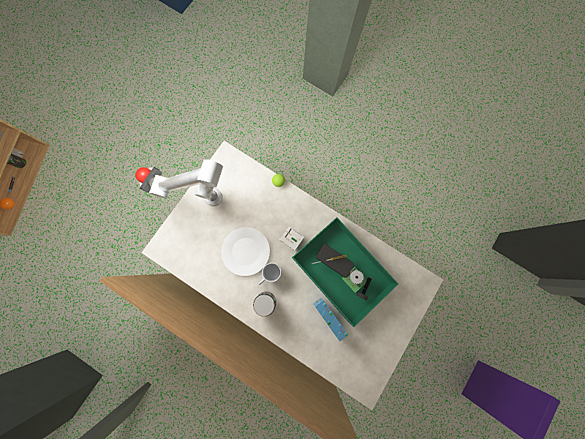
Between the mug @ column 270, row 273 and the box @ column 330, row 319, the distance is 0.3 m.
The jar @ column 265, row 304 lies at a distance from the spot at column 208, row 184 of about 0.5 m.
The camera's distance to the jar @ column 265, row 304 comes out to 1.1 m.
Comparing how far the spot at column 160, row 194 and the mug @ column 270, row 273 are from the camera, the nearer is the spot at column 160, row 194.
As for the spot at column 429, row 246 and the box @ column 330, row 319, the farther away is the spot at column 429, row 246.
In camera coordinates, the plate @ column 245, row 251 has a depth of 1.3 m.
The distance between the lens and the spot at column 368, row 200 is 2.1 m.
